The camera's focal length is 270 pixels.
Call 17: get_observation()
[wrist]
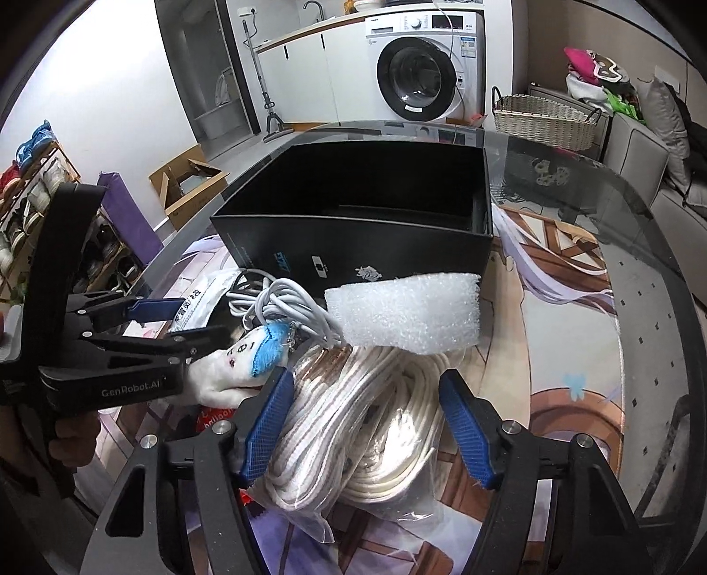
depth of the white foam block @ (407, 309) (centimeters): 9
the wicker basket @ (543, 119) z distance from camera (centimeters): 62
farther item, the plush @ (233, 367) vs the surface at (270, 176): surface at (270, 176)
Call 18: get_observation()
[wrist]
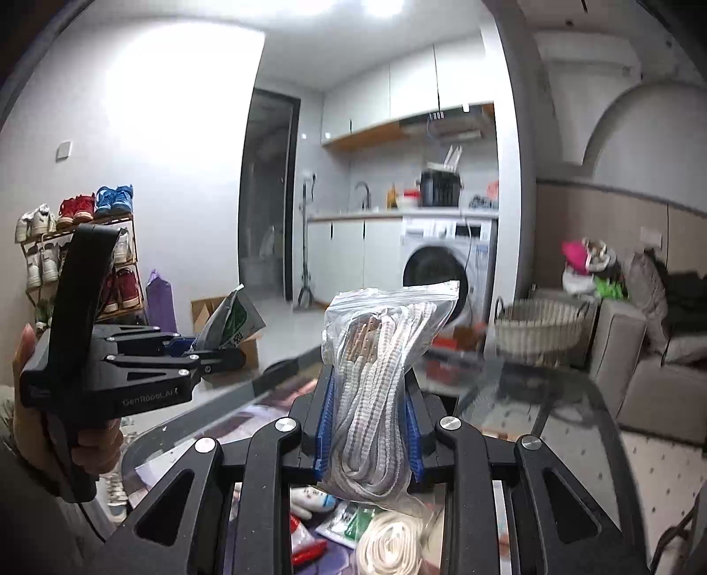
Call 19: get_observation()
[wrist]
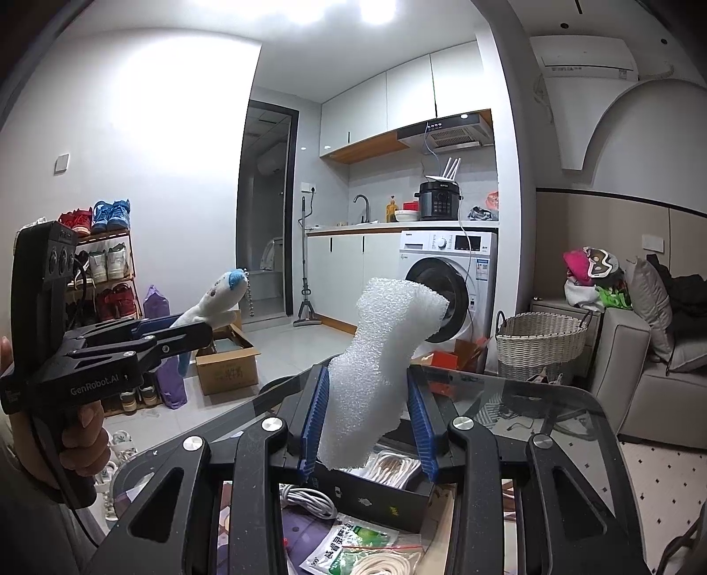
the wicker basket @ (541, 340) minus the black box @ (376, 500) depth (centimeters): 71
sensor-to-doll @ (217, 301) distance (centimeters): 17
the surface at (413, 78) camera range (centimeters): 151
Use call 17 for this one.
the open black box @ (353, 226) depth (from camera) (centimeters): 13
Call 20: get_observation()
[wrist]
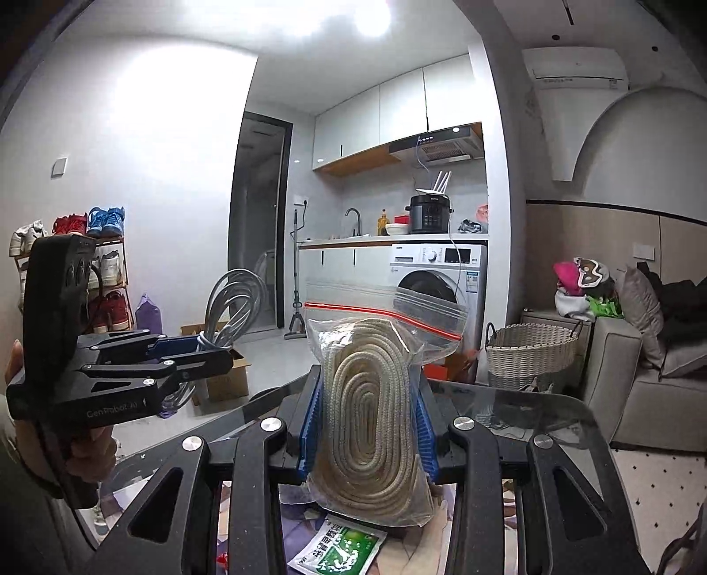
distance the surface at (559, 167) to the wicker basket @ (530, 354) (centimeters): 130
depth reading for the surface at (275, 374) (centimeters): 163
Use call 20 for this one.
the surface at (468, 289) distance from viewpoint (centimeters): 135
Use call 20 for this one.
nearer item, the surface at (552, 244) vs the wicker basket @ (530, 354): wicker basket @ (530, 354)
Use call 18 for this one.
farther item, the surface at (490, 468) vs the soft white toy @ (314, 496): soft white toy @ (314, 496)
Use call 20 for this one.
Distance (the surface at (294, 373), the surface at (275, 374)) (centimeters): 12
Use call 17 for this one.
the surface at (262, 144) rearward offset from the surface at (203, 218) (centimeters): 146
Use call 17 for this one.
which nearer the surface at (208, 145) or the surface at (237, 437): surface at (237, 437)
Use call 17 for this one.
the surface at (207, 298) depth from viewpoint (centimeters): 16
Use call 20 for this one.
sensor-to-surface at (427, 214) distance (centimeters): 157
